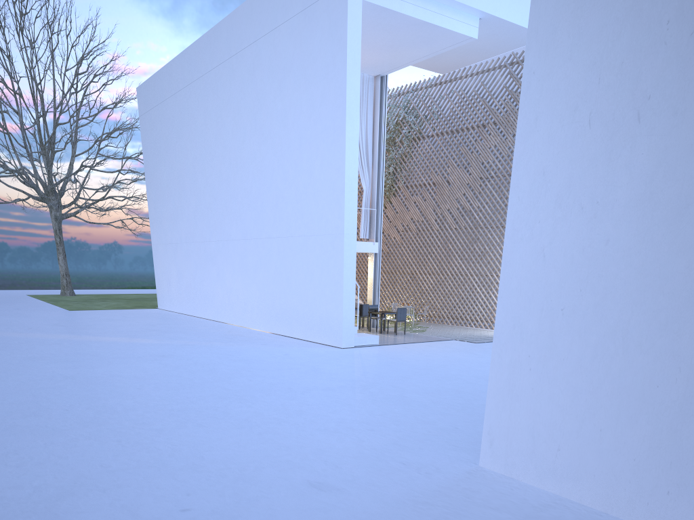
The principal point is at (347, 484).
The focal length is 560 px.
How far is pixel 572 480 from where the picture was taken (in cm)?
263

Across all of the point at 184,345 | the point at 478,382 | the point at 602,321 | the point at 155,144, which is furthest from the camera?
the point at 155,144

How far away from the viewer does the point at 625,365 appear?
2.31m

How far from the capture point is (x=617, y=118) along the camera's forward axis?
2150mm

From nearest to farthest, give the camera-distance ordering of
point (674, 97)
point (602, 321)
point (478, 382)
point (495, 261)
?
point (674, 97), point (602, 321), point (478, 382), point (495, 261)

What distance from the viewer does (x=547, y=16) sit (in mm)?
2295

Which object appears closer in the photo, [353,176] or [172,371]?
[172,371]

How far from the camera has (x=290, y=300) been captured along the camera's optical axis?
8193 mm

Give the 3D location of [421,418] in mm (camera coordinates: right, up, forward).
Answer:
(543, 479, 4045)

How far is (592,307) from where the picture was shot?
238cm

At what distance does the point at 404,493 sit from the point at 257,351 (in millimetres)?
4812

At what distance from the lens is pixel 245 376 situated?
5.40 metres

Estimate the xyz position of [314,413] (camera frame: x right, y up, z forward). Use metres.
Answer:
(-0.24, 0.52, 4.12)

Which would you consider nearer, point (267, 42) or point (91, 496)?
point (91, 496)

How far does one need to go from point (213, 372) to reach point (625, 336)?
4144 millimetres

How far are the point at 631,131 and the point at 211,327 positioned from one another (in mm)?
8260

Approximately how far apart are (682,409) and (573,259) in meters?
0.79

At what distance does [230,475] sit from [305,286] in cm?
562

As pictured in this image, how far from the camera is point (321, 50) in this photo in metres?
6.52

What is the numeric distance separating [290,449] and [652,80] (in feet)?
7.54

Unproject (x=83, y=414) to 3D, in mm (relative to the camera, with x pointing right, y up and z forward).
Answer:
(-1872, 492, 3954)

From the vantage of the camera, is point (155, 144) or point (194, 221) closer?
point (194, 221)

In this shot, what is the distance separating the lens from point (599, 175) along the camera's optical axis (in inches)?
88.6
